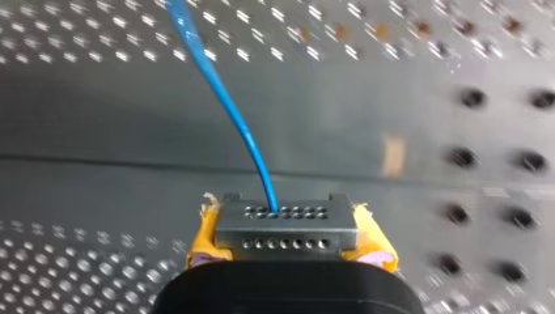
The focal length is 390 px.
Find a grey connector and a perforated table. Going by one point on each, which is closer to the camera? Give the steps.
Grey connector: pixel (282, 221), depth ≈ 11.8 cm
Perforated table: pixel (98, 275), depth ≈ 28.9 cm
Compare the depths: 11.8 < 28.9
Closer: grey connector
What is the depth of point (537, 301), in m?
0.204
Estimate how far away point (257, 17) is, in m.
0.213
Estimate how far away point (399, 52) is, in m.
0.196
